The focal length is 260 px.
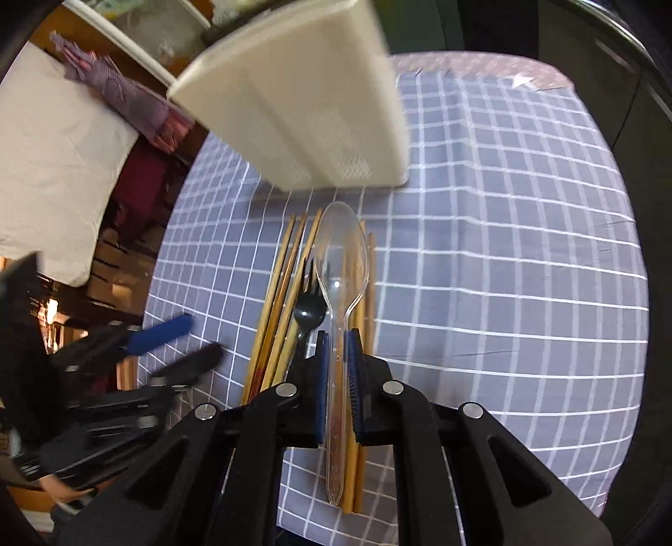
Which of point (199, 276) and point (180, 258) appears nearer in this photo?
point (199, 276)

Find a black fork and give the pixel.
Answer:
(310,313)

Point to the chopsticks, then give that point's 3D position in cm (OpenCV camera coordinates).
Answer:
[277, 310], at (-5.1, 3.0, 22.7)

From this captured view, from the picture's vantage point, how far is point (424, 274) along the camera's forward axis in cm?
19.0

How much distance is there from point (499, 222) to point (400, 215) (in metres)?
0.086

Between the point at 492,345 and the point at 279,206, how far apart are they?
24.0 centimetres

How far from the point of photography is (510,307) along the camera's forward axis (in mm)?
157

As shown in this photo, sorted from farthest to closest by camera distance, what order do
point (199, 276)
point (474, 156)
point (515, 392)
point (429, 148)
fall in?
1. point (199, 276)
2. point (429, 148)
3. point (474, 156)
4. point (515, 392)

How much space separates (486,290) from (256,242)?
0.728 ft

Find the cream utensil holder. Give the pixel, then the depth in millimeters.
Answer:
(302, 105), 122 millimeters

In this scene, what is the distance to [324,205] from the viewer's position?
0.792 feet

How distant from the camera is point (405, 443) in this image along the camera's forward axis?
0.053 m

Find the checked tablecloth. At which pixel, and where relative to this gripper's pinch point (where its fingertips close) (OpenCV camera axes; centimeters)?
(504, 273), offset (12.8, -3.9, 3.6)

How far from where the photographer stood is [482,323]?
0.163 meters

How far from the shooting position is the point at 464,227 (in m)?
0.186

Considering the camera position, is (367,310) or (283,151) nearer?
(283,151)

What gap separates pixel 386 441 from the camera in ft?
0.211

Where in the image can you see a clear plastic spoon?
[340, 268]

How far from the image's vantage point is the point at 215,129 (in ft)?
0.490

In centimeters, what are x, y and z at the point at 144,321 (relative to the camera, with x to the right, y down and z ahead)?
(-29.7, 7.0, 32.2)

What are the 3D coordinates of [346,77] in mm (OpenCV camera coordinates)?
(6, -97, 98)

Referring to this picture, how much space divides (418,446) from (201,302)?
0.287m
